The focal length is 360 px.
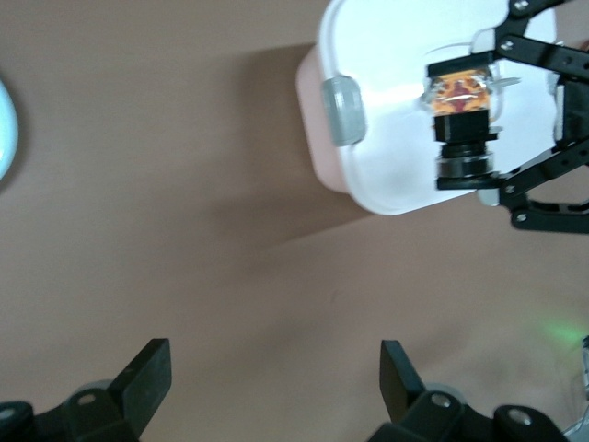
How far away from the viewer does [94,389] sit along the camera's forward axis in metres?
0.109

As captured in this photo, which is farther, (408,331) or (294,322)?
(408,331)

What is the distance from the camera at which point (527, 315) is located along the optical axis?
0.713m

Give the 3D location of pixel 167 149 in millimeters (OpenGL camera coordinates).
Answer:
(-161, 93, -439)

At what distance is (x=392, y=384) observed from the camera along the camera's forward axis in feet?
0.426

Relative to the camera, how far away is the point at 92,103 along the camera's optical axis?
405mm

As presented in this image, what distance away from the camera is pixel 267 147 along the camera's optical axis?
0.483 metres

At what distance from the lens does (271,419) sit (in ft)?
1.739

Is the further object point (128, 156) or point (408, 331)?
point (408, 331)

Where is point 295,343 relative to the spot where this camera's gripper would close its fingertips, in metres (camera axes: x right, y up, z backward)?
(0.008, -0.115, -0.367)

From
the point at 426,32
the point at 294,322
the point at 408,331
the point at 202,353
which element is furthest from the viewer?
the point at 408,331

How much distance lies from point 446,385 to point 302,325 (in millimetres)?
326

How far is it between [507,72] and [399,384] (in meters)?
0.444

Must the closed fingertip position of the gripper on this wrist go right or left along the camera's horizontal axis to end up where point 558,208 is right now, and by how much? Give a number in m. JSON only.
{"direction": "right", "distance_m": 0.202}

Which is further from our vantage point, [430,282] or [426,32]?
[430,282]

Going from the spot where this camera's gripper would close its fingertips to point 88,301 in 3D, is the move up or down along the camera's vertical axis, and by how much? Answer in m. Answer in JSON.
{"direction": "down", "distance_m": 0.030}

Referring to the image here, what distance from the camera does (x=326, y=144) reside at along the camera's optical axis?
16.77 inches

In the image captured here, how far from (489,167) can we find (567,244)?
0.630 metres

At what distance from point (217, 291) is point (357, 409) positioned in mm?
316

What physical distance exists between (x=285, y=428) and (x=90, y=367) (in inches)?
11.52

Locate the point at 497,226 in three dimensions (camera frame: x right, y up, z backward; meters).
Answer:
(0.369, -0.002, -0.654)

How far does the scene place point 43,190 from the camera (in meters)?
0.397

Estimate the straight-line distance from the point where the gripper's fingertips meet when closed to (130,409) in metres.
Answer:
0.066

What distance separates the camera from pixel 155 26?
0.419 m

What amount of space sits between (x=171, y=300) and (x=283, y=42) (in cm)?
37.2

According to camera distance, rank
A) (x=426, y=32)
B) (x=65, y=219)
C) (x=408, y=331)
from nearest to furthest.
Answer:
(x=426, y=32)
(x=65, y=219)
(x=408, y=331)

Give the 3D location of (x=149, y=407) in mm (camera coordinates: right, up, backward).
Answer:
(-54, -67, -130)
